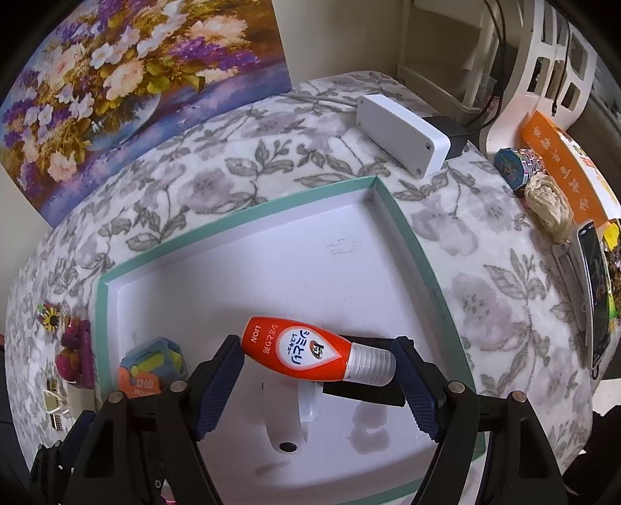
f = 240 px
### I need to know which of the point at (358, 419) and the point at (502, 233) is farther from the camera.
The point at (502, 233) lies farther out.

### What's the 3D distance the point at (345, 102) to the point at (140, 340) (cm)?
Best guess: 38 cm.

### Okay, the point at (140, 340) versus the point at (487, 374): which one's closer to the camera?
The point at (487, 374) is in front.

